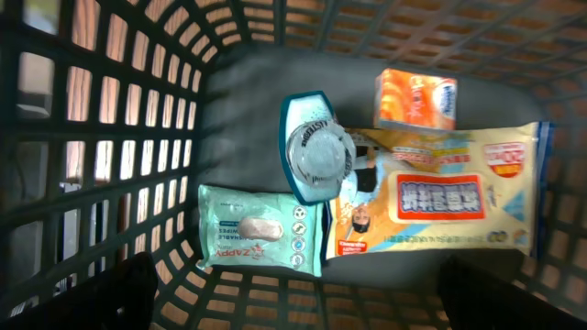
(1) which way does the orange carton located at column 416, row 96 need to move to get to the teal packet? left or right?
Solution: Left
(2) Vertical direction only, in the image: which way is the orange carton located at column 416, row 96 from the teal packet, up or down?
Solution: Up
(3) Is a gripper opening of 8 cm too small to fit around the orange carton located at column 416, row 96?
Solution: No
